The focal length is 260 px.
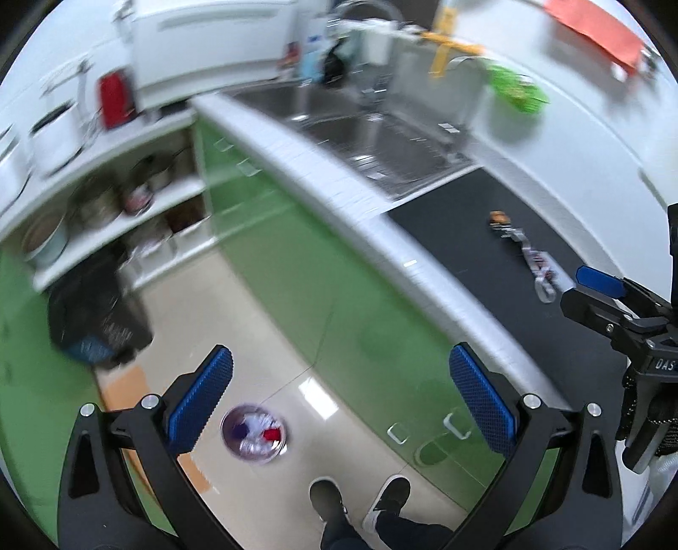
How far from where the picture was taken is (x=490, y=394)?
0.234ft

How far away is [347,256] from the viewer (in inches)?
16.61

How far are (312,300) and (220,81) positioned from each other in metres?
0.818

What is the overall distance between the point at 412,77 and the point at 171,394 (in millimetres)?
922

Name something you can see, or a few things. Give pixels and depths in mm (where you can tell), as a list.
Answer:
- small pink waste bin (253, 436): 771 mm
- dark pedal bin (98, 322)
- wrapper strip (537, 262): 369 mm

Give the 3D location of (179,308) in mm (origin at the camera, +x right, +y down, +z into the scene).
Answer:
(-752, 164, 1066)

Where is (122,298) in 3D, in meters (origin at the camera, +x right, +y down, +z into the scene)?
(-0.781, 0.090, 0.701)

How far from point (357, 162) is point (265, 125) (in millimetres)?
242

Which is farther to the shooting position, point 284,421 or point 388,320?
point 284,421

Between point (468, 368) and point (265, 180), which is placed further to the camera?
point (265, 180)

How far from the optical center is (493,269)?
0.355 meters

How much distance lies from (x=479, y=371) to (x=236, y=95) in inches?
38.45

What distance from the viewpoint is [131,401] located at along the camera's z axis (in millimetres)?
754

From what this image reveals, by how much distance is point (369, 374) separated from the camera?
2.018 ft

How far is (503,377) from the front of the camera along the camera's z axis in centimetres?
7.8

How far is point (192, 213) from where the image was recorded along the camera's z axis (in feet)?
3.769

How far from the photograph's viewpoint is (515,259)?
1.256 feet

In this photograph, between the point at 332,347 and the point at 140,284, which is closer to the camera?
the point at 332,347
